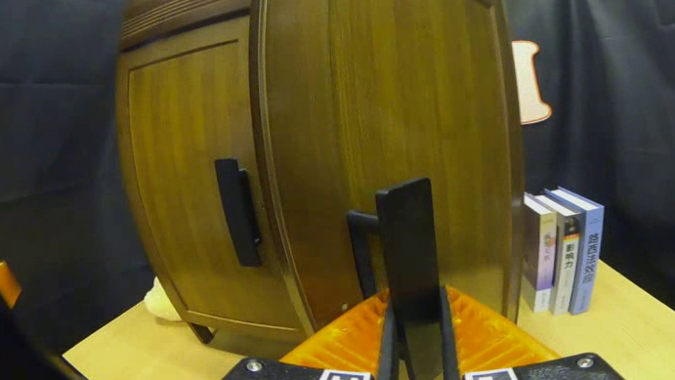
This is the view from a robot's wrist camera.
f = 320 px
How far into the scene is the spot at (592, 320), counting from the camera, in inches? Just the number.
16.0
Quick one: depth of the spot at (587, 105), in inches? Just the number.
29.0
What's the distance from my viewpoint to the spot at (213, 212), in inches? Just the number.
16.0
